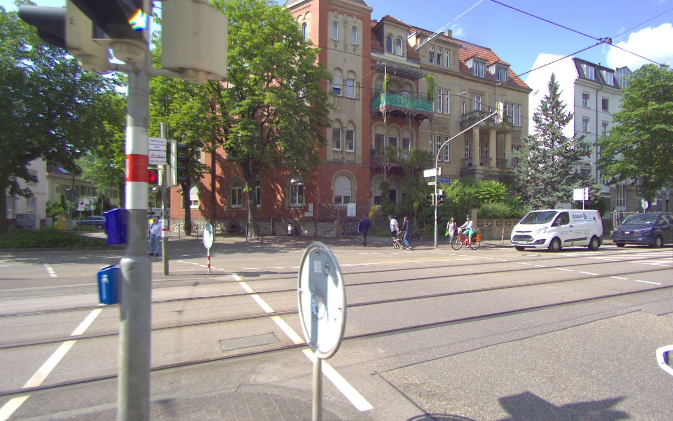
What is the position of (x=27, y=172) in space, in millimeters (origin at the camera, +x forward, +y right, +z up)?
(16396, -14795, 1829)

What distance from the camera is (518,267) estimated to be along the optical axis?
9690 mm

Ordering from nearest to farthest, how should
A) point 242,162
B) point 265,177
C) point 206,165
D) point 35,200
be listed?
point 242,162 < point 206,165 < point 265,177 < point 35,200

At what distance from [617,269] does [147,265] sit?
13541 millimetres

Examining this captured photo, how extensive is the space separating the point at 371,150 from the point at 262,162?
828cm

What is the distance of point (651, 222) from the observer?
18803 mm

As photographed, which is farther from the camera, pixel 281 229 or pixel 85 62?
pixel 281 229

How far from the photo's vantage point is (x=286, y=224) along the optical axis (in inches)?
1030

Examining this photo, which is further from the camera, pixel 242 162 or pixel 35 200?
pixel 35 200

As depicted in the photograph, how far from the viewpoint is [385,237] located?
20778 mm

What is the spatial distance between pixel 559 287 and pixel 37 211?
45412 mm

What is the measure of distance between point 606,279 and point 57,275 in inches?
504

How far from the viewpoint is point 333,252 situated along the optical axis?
14.2 m

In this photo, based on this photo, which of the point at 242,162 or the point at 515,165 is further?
the point at 515,165

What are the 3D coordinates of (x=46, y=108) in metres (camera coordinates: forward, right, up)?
(16.02, -13.58, 4.64)

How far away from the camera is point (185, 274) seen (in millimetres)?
8444

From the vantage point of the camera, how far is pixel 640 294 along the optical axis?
6.41 m

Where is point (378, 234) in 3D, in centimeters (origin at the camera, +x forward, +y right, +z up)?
(2109, 242, -129)

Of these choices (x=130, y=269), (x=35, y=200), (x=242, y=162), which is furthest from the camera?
(x=35, y=200)

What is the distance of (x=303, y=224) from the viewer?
25207 mm

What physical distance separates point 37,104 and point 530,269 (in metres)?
19.8

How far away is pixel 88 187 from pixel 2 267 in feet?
183

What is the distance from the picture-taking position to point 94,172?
46748mm
